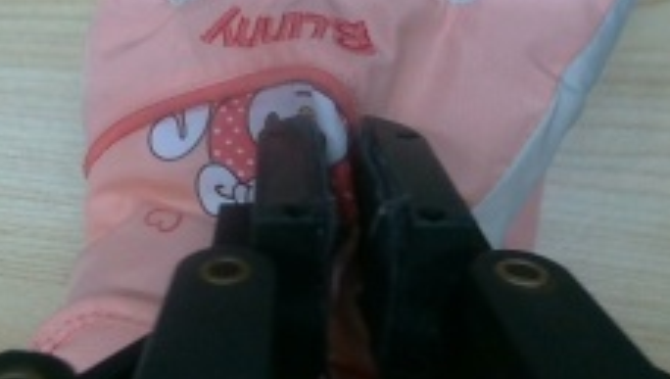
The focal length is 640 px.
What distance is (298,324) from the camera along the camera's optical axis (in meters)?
0.08

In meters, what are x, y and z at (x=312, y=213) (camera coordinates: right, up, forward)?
(-0.003, -0.003, 0.080)

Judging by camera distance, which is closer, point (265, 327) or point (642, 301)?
point (265, 327)

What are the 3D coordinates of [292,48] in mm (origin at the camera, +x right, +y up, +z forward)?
(-9, 28, 124)

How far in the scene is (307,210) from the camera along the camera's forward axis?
81 mm

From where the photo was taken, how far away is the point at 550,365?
6.0 cm

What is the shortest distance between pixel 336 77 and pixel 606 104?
0.07 meters

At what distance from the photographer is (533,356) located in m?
0.06

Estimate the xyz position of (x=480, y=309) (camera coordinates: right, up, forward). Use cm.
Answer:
(1.5, -1.3, 7.2)

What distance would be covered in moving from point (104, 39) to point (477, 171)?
8.8 cm

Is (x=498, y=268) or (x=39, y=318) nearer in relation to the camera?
(x=498, y=268)

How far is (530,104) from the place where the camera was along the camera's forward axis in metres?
0.12

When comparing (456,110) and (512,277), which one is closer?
(512,277)

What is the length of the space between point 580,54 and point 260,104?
2.47 inches

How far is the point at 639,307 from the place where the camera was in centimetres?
14.3

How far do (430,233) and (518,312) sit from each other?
15mm

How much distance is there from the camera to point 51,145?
149 millimetres

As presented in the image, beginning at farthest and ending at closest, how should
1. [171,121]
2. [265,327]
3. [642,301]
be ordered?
[642,301] → [171,121] → [265,327]

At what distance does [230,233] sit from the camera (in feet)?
0.29

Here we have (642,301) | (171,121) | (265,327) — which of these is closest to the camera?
(265,327)

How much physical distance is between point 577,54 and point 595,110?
36 mm

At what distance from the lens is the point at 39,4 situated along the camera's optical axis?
0.16 m

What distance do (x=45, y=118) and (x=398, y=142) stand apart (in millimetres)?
97
